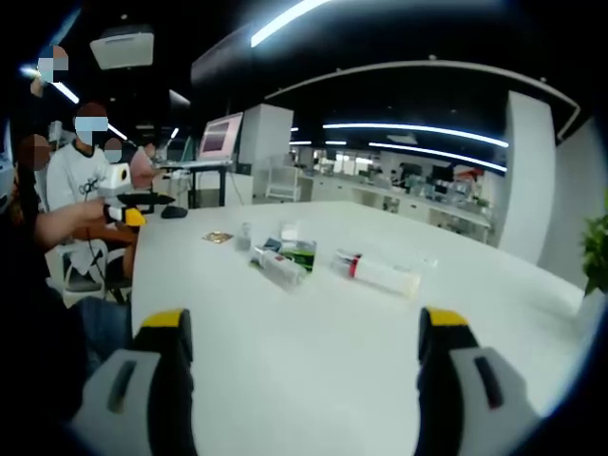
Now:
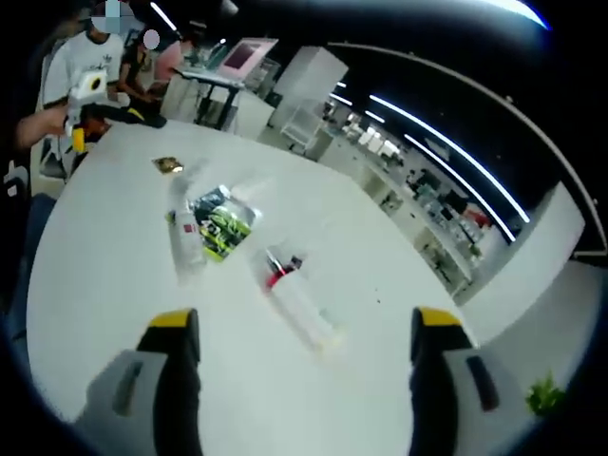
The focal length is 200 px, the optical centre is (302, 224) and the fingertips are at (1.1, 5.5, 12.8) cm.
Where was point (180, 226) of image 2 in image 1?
[271, 260]
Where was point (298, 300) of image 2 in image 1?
[376, 270]
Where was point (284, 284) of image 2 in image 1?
[362, 265]
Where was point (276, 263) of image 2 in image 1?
[348, 258]
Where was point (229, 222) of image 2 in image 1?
[297, 252]
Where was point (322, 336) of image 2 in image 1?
[405, 282]
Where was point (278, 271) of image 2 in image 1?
[353, 260]
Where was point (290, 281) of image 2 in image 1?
[365, 262]
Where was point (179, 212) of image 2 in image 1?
[262, 254]
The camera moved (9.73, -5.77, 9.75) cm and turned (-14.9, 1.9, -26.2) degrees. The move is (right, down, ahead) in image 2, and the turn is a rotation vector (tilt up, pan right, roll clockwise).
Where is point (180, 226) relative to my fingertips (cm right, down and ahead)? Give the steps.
Match in image 1: (271, 260)
Lens distortion: too large to triangulate
Depth by eye ≈ 22.9 cm
Right of the camera ≈ -16.3 cm
Down from the camera ≈ 0.2 cm
Offset = (right, down, depth) − fingertips = (-16.3, 0.2, 22.9) − (1.1, 5.5, 12.8) = (-17.4, -5.3, 10.1) cm
Is that point where the fingertips would close? no
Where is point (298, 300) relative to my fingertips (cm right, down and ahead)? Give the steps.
Match in image 1: (376, 270)
Lens distortion: small
Corrected for the turn = (376, 270) rotated by (14.9, -1.9, 26.2) degrees = (351, 244)
Parallax in y = 244 − 300 = -56 px
Pixels from centre = 244 − 224 = 20 px
Depth = (focal length × move down − pixels from centre × move ahead) / parallax = (200 × (-5.77) − 20 × 9.75) / (-56) = (-1154 − 195) / (-56) = -1349 / (-56) = 24.1 cm
Right of the camera ≈ -0.5 cm
Down from the camera ≈ 9.7 cm
Offset = (right, down, depth) − fingertips = (-0.5, 9.7, 24.1) − (1.1, 5.5, 12.8) = (-1.6, 4.2, 11.3) cm
Is that point where the fingertips would close? no
